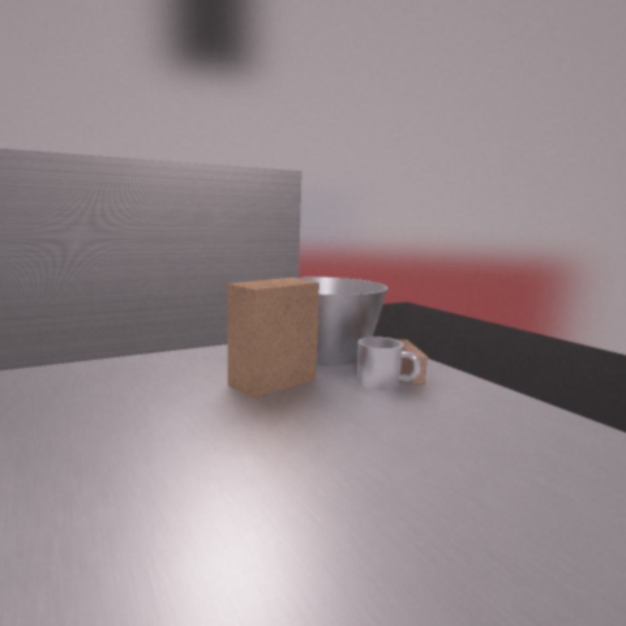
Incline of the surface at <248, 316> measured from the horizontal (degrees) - 90°
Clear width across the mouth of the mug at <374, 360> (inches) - 2.4 inches
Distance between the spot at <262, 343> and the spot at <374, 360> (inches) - 6.9 inches
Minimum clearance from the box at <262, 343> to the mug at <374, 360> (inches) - 2.5 inches
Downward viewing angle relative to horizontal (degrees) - 12°
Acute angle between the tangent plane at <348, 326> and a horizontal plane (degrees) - 76°
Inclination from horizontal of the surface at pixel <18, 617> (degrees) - 0°
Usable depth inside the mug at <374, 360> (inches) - 2.4 inches
